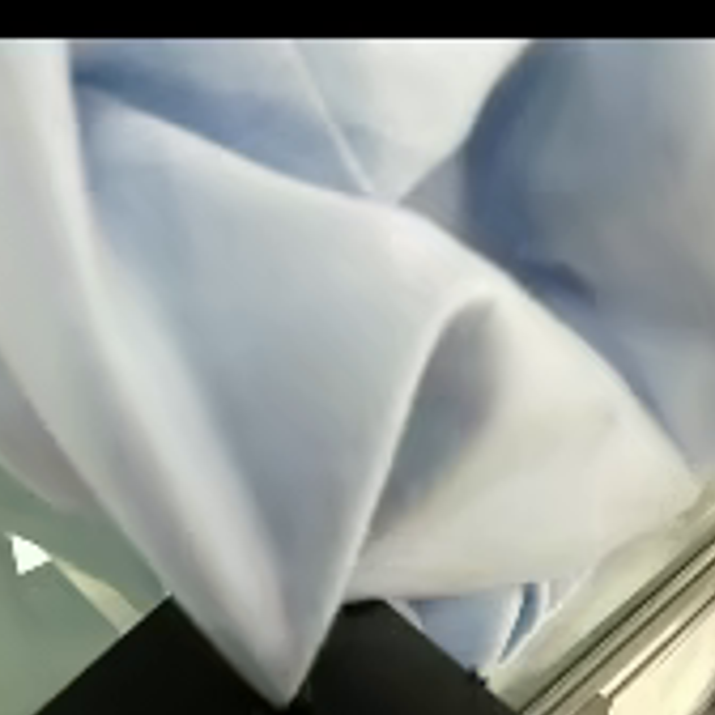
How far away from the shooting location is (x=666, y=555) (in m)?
0.45

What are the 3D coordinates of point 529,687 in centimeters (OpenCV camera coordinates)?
(6.7, 12.8, 39.4)

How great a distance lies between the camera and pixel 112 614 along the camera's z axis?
233mm

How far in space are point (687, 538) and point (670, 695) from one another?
0.09 meters

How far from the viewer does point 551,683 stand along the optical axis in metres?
0.41

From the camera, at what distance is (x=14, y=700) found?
21.9 centimetres

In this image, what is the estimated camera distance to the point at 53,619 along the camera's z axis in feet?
0.72

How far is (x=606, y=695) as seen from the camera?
448mm

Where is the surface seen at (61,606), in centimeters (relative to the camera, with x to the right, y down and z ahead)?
(-6.6, 5.5, 22.1)

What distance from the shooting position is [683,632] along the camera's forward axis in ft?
1.61

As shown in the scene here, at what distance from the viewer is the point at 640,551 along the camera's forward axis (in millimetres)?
435

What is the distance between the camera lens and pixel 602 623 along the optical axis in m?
0.43

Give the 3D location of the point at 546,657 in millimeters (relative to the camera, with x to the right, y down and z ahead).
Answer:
(74, 117, 398)

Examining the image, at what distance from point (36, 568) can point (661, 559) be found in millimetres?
314
